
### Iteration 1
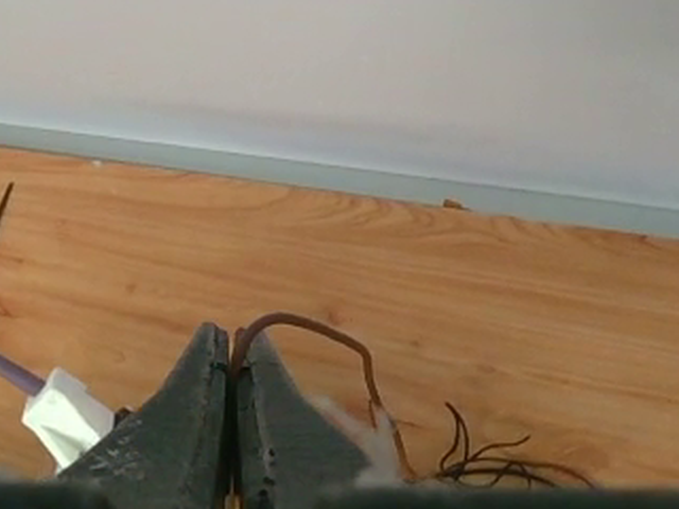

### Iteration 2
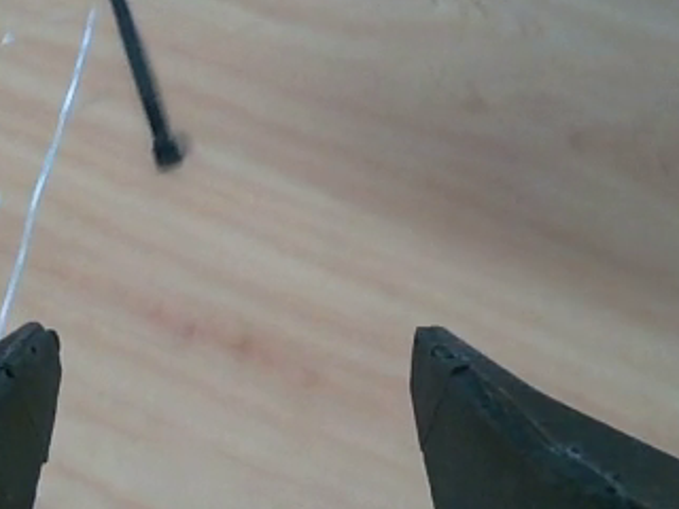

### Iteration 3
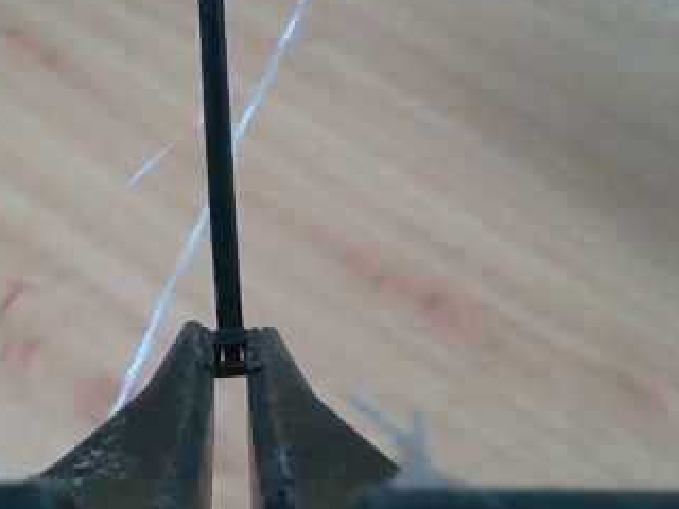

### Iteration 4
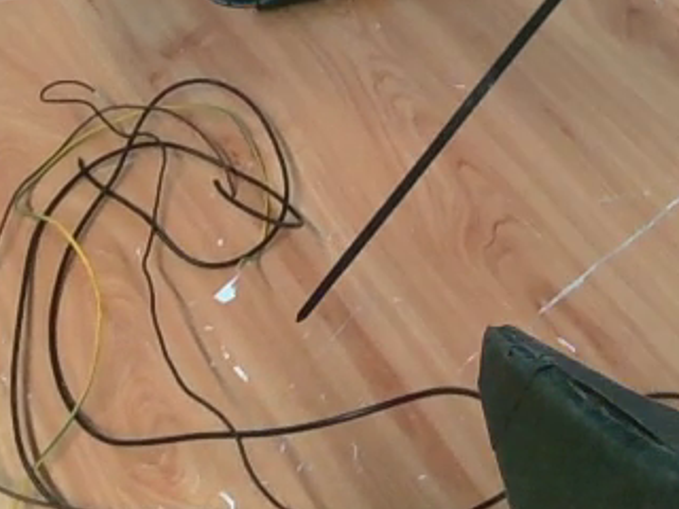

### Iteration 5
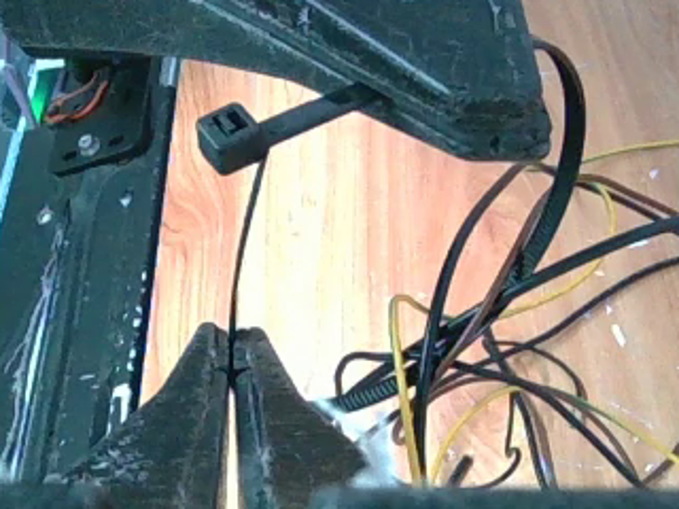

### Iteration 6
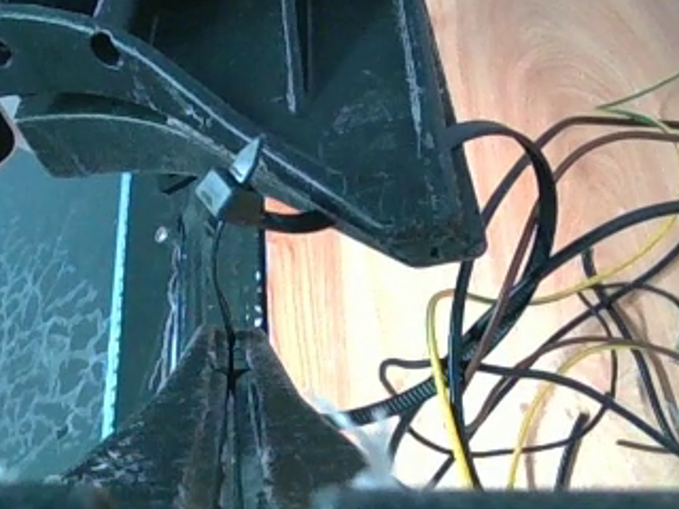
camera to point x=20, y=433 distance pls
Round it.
The distance from the camera to point x=20, y=433 is 0.54 m.
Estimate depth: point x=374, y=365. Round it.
Point x=374, y=365 sits 0.38 m from the camera.
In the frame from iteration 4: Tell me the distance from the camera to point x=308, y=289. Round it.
The camera depth at point x=308, y=289 is 0.40 m.
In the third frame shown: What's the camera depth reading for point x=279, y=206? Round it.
Seen from the camera, point x=279, y=206 lies at a depth of 0.26 m.
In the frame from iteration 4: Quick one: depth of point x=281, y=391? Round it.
Along the camera's viewing axis, point x=281, y=391 is 0.37 m out.
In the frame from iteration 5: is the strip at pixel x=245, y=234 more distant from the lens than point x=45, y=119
no
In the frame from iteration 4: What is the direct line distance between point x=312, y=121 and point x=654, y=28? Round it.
The distance separating point x=312, y=121 and point x=654, y=28 is roughly 0.23 m.
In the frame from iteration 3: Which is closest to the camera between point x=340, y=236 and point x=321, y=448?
Of point x=340, y=236 and point x=321, y=448, the lower depth value goes to point x=321, y=448.
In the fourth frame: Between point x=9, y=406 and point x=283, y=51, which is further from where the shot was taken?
When point x=283, y=51 and point x=9, y=406 are compared by camera distance, the farther is point x=283, y=51.
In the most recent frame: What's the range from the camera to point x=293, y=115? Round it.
The depth of point x=293, y=115 is 0.15 m.
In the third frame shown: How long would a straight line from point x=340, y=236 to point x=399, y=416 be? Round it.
From point x=340, y=236 to point x=399, y=416 it is 0.06 m.
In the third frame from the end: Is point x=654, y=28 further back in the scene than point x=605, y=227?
yes
